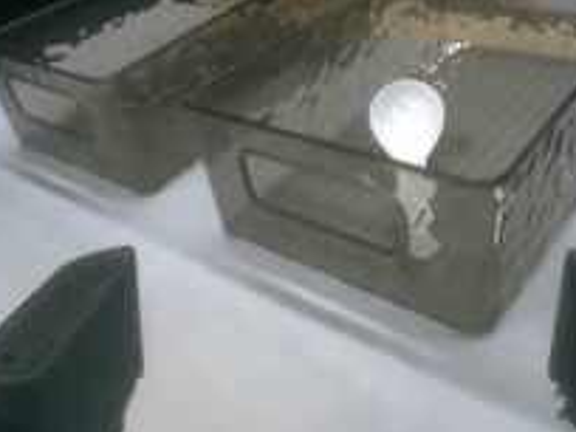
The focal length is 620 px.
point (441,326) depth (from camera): 25.3cm
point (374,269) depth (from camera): 25.9cm
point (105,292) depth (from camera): 8.1cm
